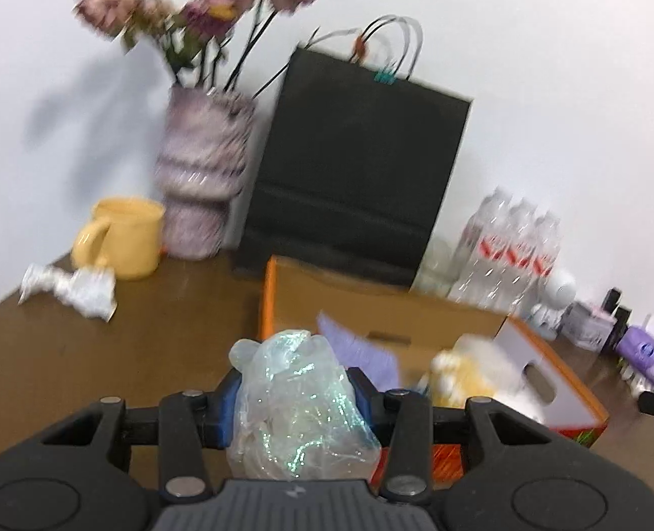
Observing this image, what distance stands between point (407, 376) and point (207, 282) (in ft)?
0.906

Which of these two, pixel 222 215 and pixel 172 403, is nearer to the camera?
pixel 172 403

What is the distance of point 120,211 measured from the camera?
444 mm

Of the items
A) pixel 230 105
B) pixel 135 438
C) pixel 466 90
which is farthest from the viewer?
pixel 466 90

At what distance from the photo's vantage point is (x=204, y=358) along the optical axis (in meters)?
0.329

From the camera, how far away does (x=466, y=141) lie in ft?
1.973

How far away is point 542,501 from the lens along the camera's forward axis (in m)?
0.048

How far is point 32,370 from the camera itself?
23.0 cm

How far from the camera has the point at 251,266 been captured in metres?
0.522

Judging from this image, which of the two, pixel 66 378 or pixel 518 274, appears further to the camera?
pixel 518 274

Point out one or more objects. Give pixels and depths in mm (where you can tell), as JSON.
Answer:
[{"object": "crumpled iridescent plastic bag", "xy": [299, 415], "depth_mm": 110}, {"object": "orange cardboard box", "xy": [572, 375]}, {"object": "black paper bag", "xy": [360, 189], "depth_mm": 505}, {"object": "yellow mug", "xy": [123, 237], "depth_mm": 396}]

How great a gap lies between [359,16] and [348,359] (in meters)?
0.525

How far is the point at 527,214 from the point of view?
61.7cm

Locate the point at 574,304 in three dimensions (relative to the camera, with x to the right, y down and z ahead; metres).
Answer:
(0.560, 0.078, 0.713)

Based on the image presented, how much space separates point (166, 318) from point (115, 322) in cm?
5.6

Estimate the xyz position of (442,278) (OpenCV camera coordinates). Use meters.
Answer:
(0.196, 0.021, 0.620)

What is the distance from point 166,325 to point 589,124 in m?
0.820

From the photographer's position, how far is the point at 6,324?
0.853 ft
